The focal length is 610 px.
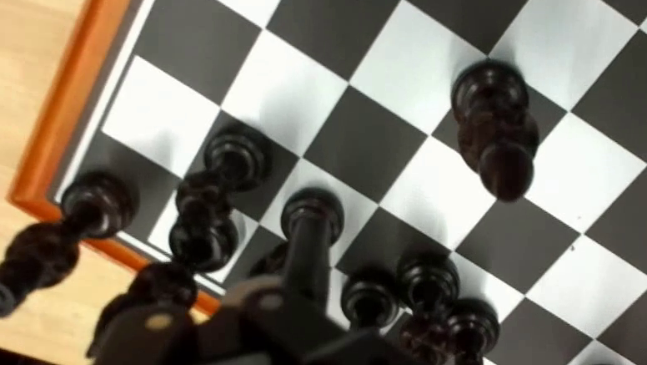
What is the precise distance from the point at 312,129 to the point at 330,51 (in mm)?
34

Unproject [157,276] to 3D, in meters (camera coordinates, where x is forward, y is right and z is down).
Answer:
(0.242, -0.063, 0.036)

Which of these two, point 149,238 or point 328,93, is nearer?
point 328,93

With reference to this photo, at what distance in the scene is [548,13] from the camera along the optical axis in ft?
0.72

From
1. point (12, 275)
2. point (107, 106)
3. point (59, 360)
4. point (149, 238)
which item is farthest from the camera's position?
point (59, 360)

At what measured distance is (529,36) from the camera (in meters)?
0.23

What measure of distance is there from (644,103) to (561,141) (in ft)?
0.11

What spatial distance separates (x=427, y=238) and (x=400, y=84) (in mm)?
71

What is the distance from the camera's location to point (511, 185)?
0.537 feet

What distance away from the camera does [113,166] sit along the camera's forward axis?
288 millimetres

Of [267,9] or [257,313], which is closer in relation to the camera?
[257,313]

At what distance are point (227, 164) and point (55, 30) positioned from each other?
104 millimetres

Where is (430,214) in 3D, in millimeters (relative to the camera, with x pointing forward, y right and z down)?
(265, 47, 14)

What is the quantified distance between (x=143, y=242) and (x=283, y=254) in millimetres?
71

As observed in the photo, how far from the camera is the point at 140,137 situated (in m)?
0.28

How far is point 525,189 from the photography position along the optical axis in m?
0.17

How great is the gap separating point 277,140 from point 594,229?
0.14 metres

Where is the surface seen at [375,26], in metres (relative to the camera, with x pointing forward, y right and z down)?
(0.236, 0.020, -0.061)

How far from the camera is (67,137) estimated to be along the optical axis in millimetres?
291

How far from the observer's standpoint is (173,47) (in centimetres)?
25.8

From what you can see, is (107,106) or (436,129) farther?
(107,106)

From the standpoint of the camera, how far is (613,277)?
259mm

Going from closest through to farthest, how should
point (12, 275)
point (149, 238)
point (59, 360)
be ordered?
point (12, 275)
point (149, 238)
point (59, 360)
